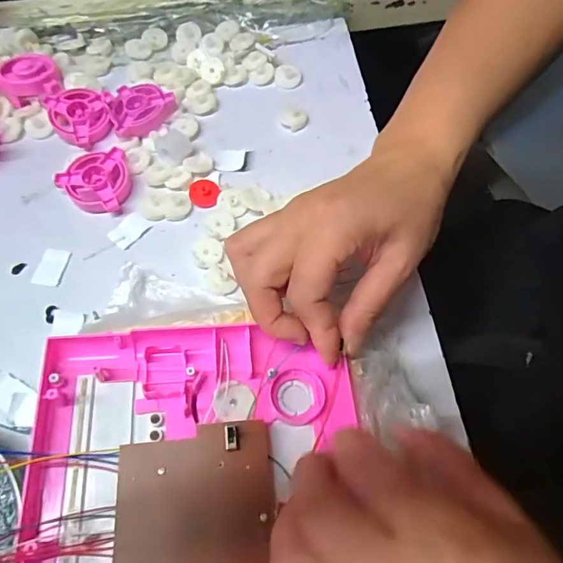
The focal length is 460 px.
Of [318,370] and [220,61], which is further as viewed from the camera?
[220,61]

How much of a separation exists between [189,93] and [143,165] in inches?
3.20

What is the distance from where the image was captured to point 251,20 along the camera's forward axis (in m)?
0.425

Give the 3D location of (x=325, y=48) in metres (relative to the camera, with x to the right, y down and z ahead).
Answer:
(0.040, -0.215, 0.424)

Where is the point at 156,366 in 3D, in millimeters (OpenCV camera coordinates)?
(-70, 48, 258)

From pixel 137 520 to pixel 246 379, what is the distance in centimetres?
8.6

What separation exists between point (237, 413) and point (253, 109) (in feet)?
0.861

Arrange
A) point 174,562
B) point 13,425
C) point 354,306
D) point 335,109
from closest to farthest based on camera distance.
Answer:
point 174,562 < point 354,306 < point 13,425 < point 335,109

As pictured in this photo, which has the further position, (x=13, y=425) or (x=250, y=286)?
(x=13, y=425)

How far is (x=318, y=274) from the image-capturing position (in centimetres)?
22.4

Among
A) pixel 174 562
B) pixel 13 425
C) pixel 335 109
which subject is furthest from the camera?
pixel 335 109

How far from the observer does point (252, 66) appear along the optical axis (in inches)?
16.00

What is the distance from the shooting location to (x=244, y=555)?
0.210 meters

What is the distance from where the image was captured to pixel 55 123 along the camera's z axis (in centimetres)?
37.4

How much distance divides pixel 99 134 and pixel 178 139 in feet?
0.226

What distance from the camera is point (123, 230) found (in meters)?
0.345

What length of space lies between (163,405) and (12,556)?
0.292 ft

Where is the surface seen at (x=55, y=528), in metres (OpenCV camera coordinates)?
(-0.102, 0.111, 0.206)

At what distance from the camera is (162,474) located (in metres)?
0.226

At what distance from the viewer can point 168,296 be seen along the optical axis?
0.315m

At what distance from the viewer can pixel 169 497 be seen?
221 millimetres

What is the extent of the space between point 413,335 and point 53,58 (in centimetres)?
39.4
